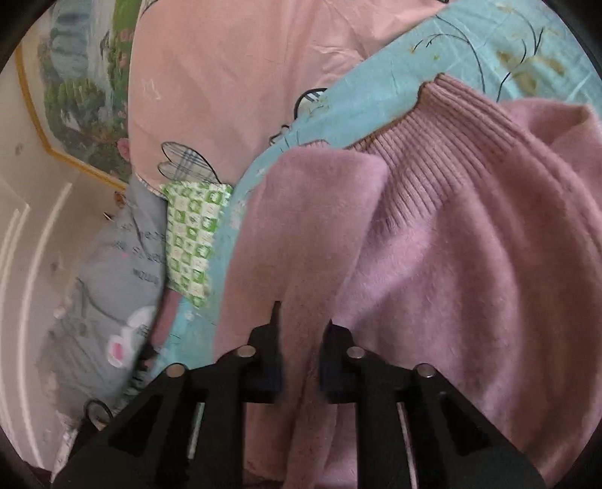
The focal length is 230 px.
How far off is the point at (211, 187) from the grey printed pillow near (113, 271)? Not visible? Then just say absent. About 41.2cm.
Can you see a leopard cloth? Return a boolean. false
How far does the camera sit from the sweater near (470, 282)? Not visible? Then just say absent. 8.7cm or so.
Which one's nearer, the point at (163, 164) or the point at (342, 279)? It's the point at (342, 279).
Which is nearer to us in this shot, the green checked cloth or the point at (277, 53)? Not visible? Then just say absent. The point at (277, 53) is the nearer one.
